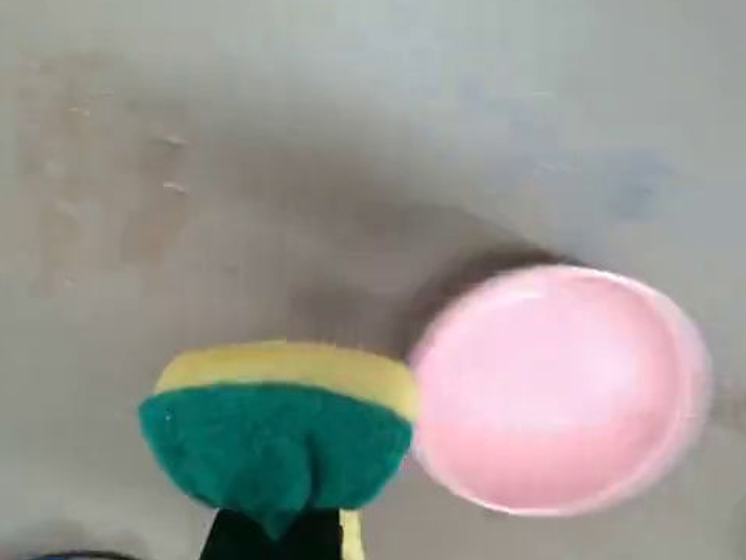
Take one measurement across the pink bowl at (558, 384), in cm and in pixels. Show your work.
Actual size ≈ 13.4 cm
Edges: (561, 266), (561, 516)
Apparent size = 516 - 266 = 250 px
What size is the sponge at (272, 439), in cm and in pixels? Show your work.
Actual size ≈ 6.2 cm
Edges: (148, 439), (409, 439)
Apparent size = 409 - 148 = 261 px
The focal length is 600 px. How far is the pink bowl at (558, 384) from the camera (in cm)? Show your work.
Distance = focal length · actual size / apparent size = 600 · 13.4 / 250 = 32.2 cm
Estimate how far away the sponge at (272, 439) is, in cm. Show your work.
Distance = focal length · actual size / apparent size = 600 · 6.2 / 261 = 14.3 cm
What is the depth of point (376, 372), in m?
0.15
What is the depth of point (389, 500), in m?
0.39
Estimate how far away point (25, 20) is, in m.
0.28
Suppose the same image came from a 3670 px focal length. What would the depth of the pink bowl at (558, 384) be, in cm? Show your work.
Distance = focal length · actual size / apparent size = 3670 · 13.4 / 250 = 196.7 cm
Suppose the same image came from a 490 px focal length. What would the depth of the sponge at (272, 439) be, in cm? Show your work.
Distance = focal length · actual size / apparent size = 490 · 6.2 / 261 = 11.6 cm
